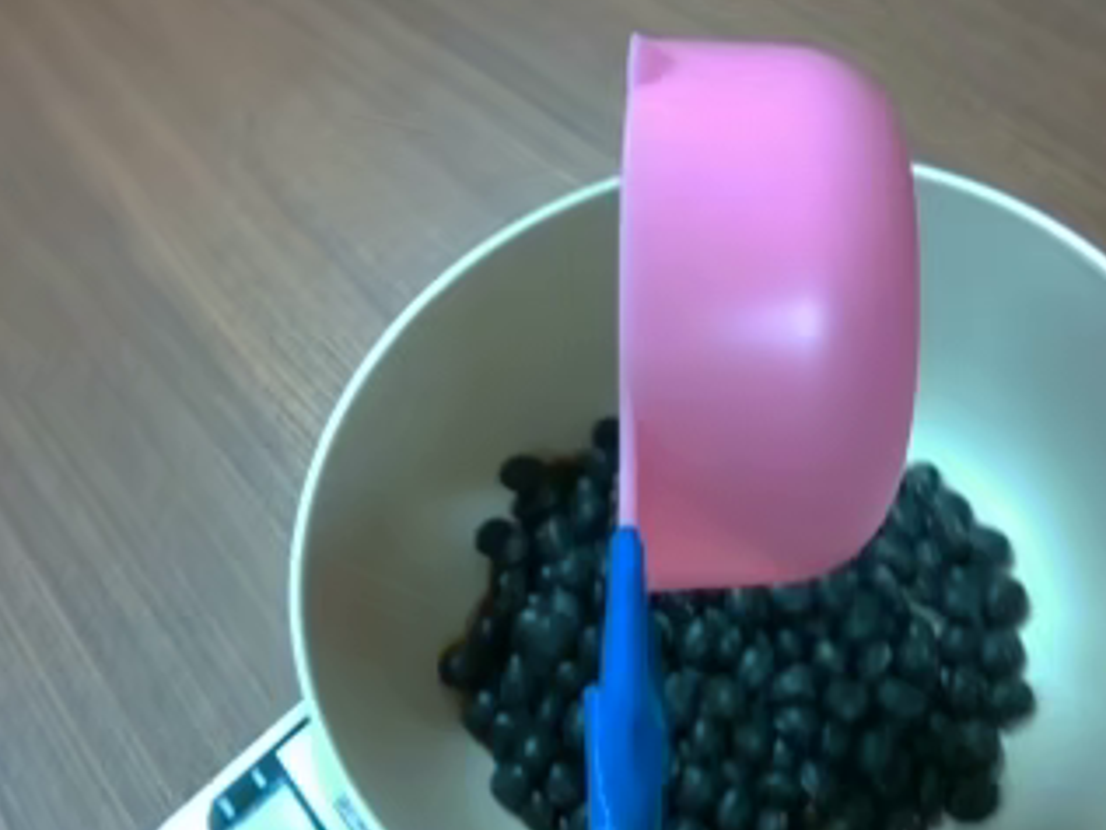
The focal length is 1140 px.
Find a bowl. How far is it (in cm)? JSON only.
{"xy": [1069, 429], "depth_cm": 23.3}
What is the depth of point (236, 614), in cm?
32.5
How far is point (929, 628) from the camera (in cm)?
24.0
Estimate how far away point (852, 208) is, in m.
0.123
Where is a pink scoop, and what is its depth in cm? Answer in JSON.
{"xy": [768, 162], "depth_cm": 12.4}
